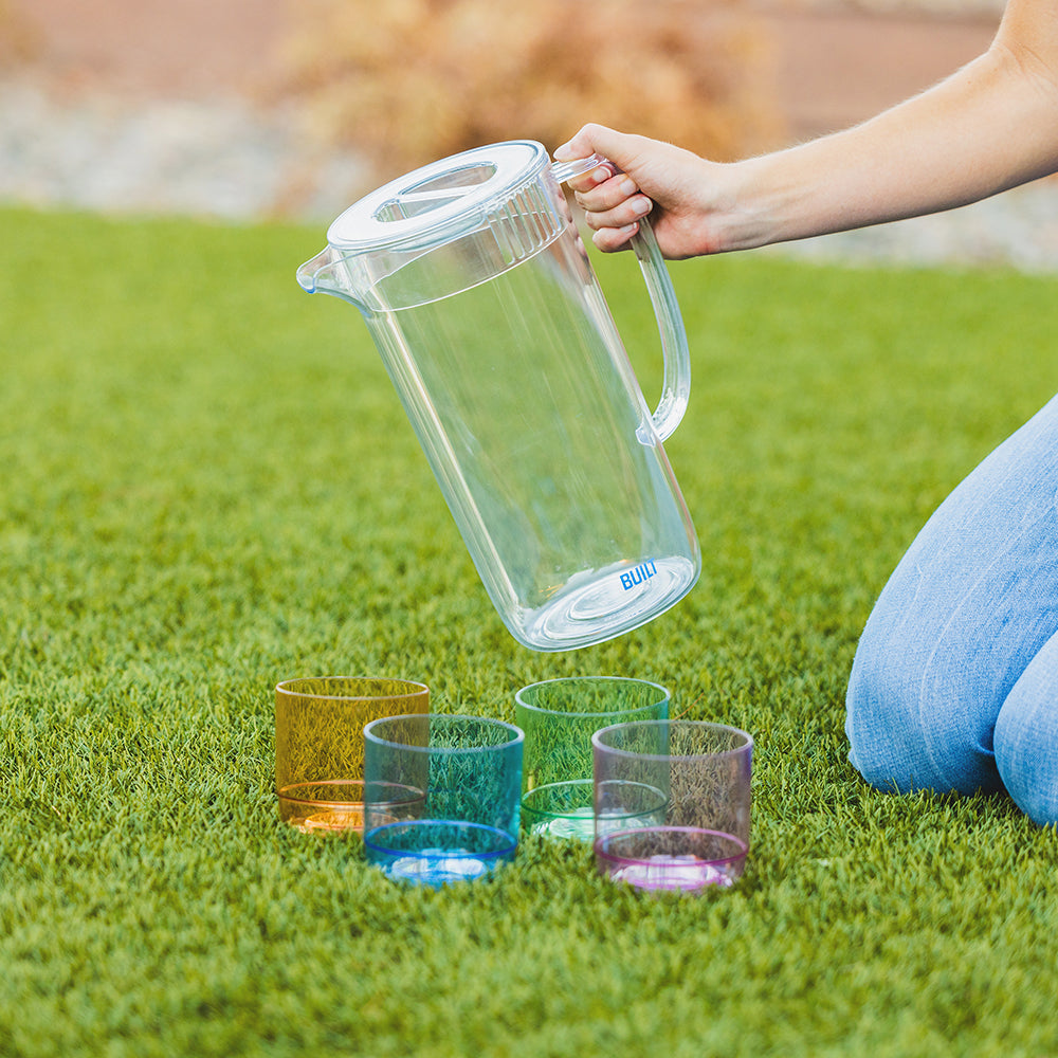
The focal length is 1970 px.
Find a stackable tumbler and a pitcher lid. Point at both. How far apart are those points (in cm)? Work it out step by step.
Stackable tumbler: at (687, 797), depth ≈ 100.9 cm
Pitcher lid: at (439, 199), depth ≈ 105.6 cm
Offset across the image ≈ 34.0 cm
Depth offset = 105.6 - 100.9 = 4.7 cm
Straight-line distance = sqrt(offset across the image^2 + depth offset^2) = sqrt(34.0^2 + 4.7^2) = 34.3 cm
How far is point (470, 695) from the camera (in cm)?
132.2
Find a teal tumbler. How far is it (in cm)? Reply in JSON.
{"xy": [444, 797], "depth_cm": 102.2}
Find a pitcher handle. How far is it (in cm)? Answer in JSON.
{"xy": [661, 311], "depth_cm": 110.7}
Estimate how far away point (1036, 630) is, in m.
1.129
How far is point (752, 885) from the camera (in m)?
1.034
